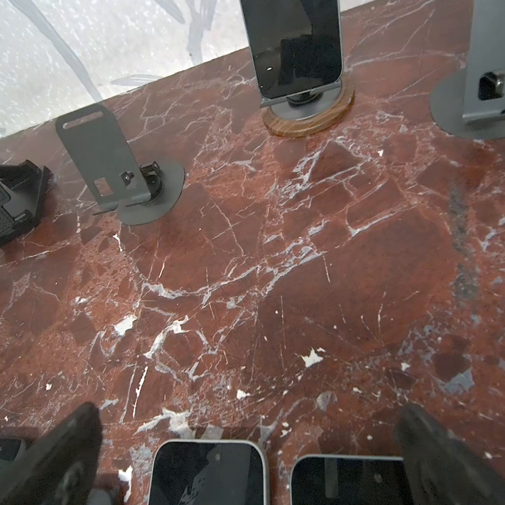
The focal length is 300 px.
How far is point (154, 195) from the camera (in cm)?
32.0
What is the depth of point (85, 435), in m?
0.086
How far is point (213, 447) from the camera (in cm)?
17.3
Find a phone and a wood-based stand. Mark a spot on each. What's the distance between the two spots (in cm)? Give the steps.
Phone: at (292, 12), depth ≈ 22.4 cm
Wood-based stand: at (289, 119), depth ≈ 29.4 cm
Gap in the image plane ≈ 4.8 cm
Depth gap = 29.4 - 22.4 = 7.0 cm
Distance = √(gap in the image plane² + depth gap²) = √(4.8² + 7.0²) = 8.5 cm
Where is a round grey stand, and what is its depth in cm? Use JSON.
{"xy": [136, 214], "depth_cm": 31.8}
